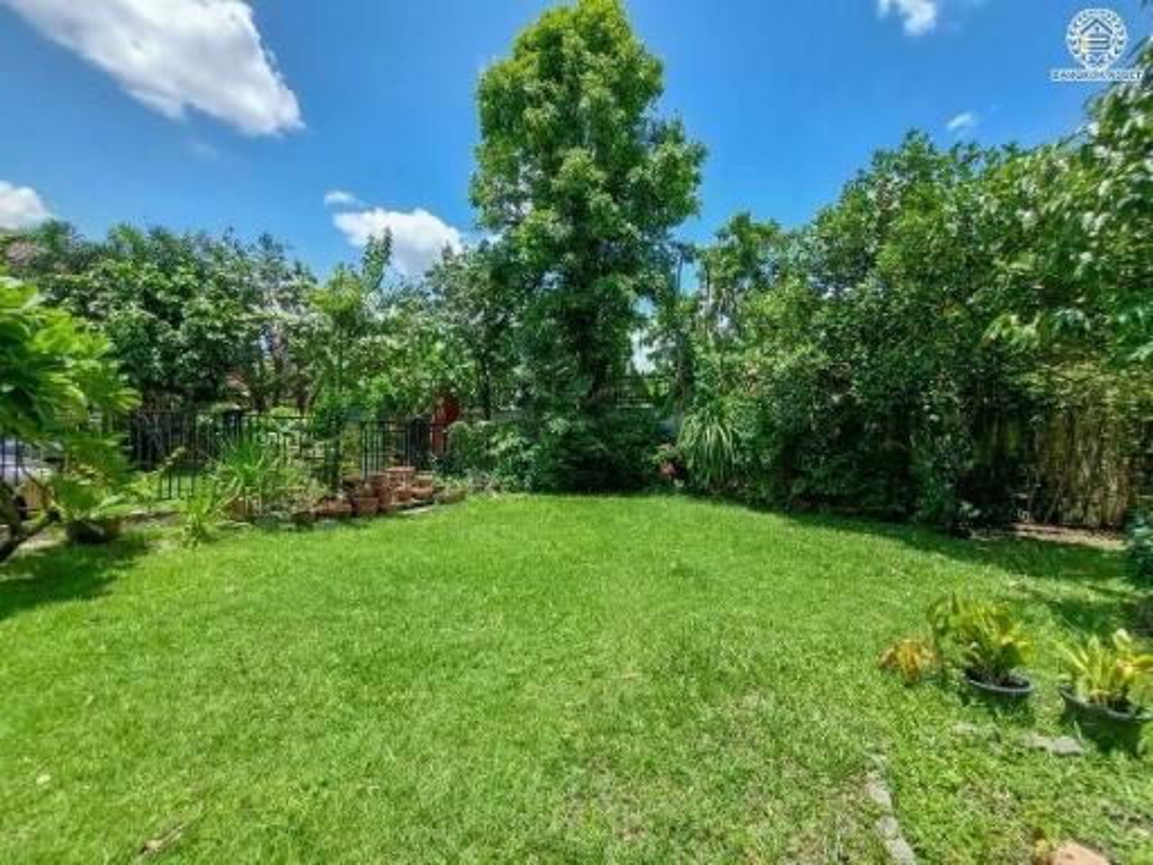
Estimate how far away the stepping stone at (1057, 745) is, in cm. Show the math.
Opposite edges: (1023, 742), (1084, 748)
Real size ≈ 26.6 cm
Apparent size = √((1084 − 1023)² + (748 − 742)²) = 61 px
Focal length ≈ 570 px
Distance from the camera = focal length × real size / apparent size = 570 × 26.6 / 61 = 248.6 cm
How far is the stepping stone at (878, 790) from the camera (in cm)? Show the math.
Opposite edges: (871, 772), (887, 812)
Real size ≈ 16.7 cm
Apparent size = √((887 − 871)² + (812 − 772)²) = 43 px
Distance from the camera = focal length × real size / apparent size = 570 × 16.7 / 43 = 221.4 cm
